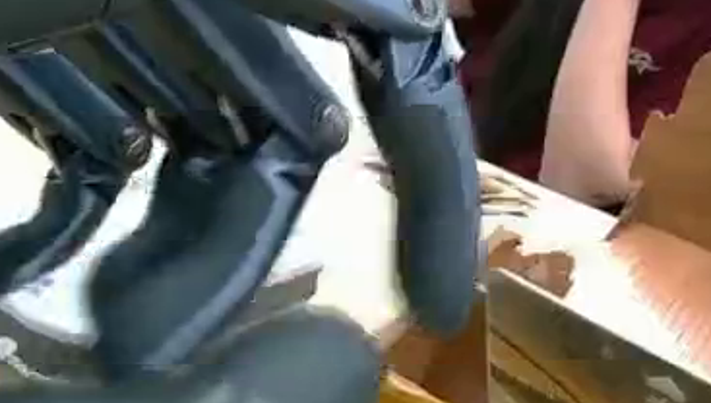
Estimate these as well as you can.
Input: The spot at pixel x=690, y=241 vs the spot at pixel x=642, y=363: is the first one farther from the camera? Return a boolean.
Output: true
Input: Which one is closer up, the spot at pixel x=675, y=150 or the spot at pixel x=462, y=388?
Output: Looks like the spot at pixel x=462, y=388.
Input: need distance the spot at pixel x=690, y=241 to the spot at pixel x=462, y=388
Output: About 11.9 cm apart.
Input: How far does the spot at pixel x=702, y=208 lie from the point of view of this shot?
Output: Estimated at 24.6 cm.
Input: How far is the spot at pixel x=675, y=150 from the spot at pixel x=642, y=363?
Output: Approximately 16.2 cm.
